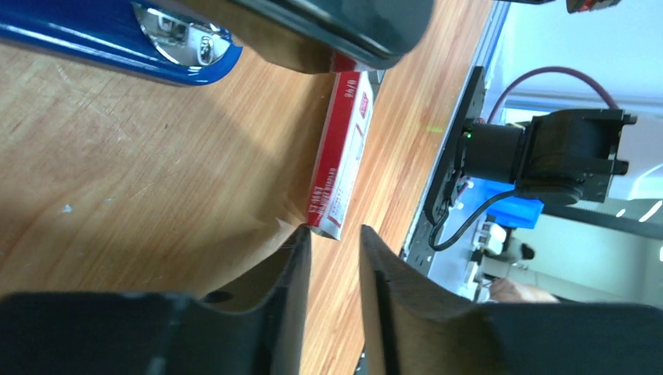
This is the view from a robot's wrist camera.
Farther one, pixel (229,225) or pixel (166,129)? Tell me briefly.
Farther: pixel (229,225)

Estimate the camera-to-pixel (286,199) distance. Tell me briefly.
The camera is 14.9 cm from pixel (286,199).

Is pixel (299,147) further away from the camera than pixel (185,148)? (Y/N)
Y

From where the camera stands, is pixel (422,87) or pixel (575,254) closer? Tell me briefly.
It's pixel (422,87).

